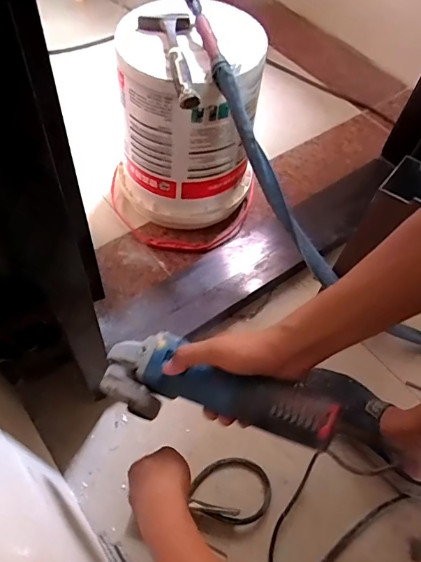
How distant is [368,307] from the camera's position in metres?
0.40

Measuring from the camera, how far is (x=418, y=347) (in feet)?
2.81

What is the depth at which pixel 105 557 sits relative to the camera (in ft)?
1.97

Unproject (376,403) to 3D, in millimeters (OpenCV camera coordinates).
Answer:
(278, 209, 706)

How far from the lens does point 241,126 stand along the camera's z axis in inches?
29.04

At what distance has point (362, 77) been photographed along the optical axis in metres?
1.33

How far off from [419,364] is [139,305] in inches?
22.39

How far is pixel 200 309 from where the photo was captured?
852 millimetres

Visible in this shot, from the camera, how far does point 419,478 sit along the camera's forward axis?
671 millimetres

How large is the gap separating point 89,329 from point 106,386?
185 millimetres

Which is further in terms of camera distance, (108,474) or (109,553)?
(108,474)

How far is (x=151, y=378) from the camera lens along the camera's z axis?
0.47 metres

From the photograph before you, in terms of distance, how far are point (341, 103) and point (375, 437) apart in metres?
0.99

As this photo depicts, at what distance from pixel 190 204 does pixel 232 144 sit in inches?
5.99

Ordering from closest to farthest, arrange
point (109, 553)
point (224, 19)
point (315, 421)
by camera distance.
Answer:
point (315, 421) → point (109, 553) → point (224, 19)

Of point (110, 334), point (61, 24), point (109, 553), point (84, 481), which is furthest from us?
point (61, 24)

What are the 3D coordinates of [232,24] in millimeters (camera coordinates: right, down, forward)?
(40, -495, 892)

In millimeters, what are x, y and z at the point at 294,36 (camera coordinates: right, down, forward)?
(255, -751, 1433)

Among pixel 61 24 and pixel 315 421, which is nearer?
pixel 315 421

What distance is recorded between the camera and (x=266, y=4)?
1569 mm

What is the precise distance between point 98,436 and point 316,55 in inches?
50.39

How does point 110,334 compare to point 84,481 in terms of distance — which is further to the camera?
point 110,334

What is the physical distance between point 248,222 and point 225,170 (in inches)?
7.57
